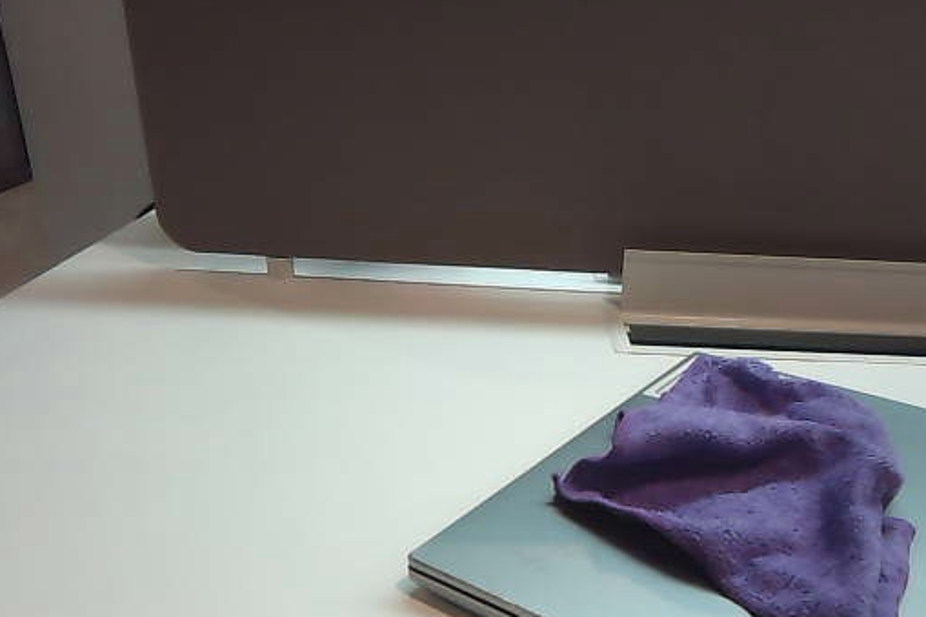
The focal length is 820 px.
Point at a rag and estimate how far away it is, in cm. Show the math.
Location: (763, 494)
Opposite edges: (635, 407), (909, 570)
Size in pixels = √((909 − 635)² + (570 − 407)²) = 319 px
Real size ≈ 14.7 cm
Depth = focal length × real size / size in pixels = 820 × 14.7 / 319 = 37.8 cm
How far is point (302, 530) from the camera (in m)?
0.418
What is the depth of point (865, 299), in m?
0.789
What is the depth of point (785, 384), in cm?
50.4
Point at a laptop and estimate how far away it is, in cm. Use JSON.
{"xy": [563, 559], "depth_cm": 37.4}
